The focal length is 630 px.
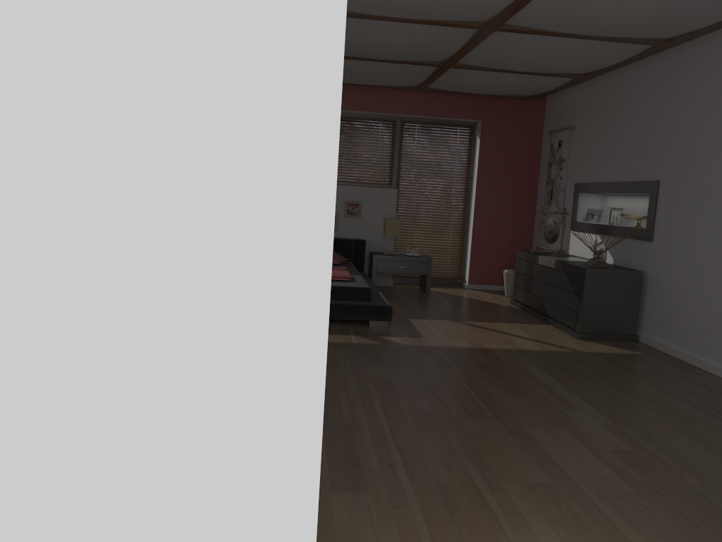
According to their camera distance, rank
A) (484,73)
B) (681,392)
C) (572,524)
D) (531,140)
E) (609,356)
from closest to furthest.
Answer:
(572,524), (681,392), (609,356), (484,73), (531,140)

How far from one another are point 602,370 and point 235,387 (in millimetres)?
3581

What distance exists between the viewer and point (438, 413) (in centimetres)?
324

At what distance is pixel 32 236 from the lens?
4.10 feet

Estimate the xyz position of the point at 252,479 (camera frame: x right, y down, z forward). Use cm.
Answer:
(-23, 45, 136)

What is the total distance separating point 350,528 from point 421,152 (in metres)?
6.31

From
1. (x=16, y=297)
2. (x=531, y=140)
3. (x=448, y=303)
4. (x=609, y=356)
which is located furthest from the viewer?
(x=531, y=140)

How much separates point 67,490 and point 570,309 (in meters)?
4.89

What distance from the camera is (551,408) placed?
343 centimetres

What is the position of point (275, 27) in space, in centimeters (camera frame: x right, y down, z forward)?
(-17, -48, 124)

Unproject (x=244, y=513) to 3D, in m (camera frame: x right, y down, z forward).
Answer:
(-0.25, 0.53, 1.36)

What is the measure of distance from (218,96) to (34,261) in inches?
19.5

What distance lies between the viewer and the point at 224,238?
1285 mm

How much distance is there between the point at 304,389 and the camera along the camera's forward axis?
4.40 ft

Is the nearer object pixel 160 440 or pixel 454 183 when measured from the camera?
pixel 160 440

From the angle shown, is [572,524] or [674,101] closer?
[572,524]

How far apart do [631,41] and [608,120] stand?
4.98 ft

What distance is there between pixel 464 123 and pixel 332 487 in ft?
20.6

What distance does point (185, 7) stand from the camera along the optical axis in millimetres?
1223

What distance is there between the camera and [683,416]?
3.45m

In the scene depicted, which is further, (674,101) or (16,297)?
(674,101)

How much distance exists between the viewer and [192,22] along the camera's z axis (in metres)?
1.23

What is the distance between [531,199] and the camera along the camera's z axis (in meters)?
7.89
